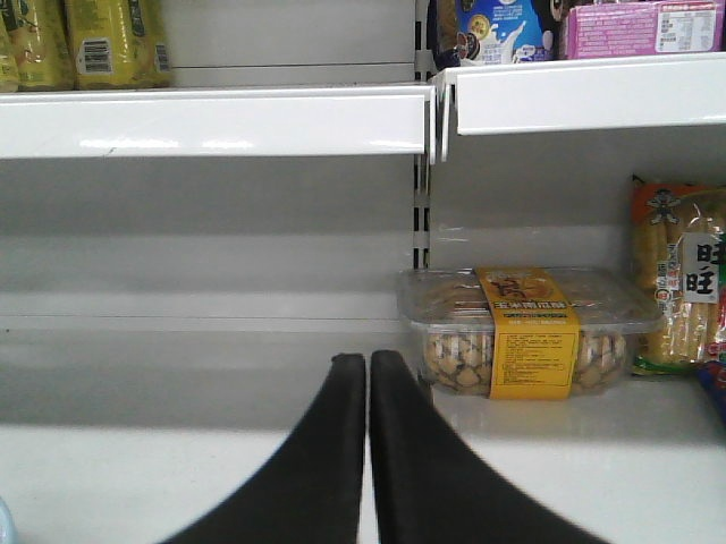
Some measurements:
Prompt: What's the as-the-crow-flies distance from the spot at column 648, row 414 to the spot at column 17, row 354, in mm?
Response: Approx. 691 mm.

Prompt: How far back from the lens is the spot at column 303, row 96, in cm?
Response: Approx. 27.0 cm.

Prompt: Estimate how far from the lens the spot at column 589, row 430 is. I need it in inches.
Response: Approx. 19.4 in.

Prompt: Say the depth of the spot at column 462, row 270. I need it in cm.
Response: Approx. 63.6 cm.

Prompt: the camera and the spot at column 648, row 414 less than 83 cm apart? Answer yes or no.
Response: Yes.

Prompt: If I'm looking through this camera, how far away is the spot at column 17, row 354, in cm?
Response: Approx. 67.4 cm.

